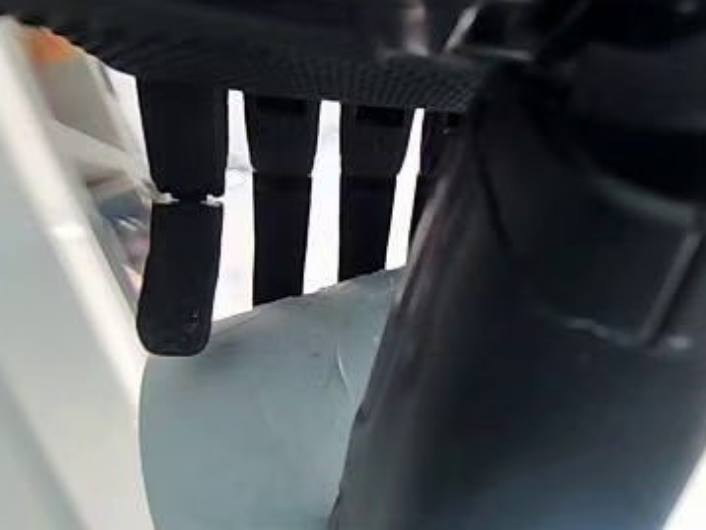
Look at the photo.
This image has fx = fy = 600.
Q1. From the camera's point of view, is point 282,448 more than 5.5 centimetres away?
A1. yep

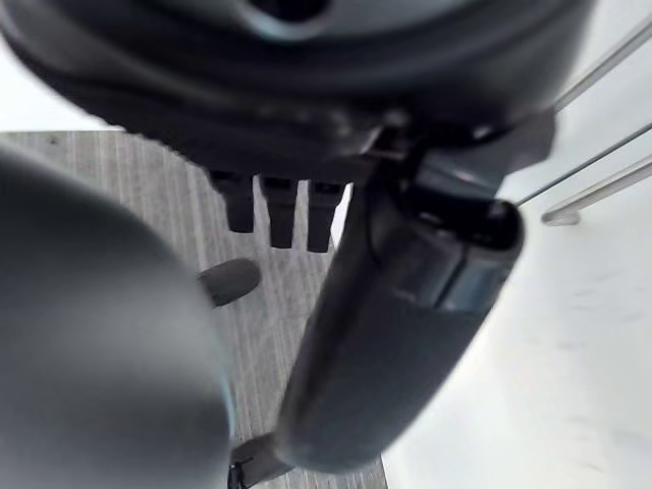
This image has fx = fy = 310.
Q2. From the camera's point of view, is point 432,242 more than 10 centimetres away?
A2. nope

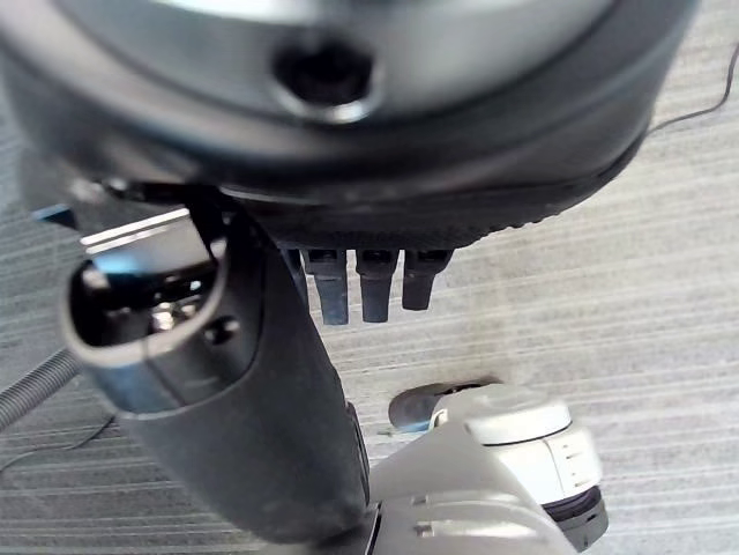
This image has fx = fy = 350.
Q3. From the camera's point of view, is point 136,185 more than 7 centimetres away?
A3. nope

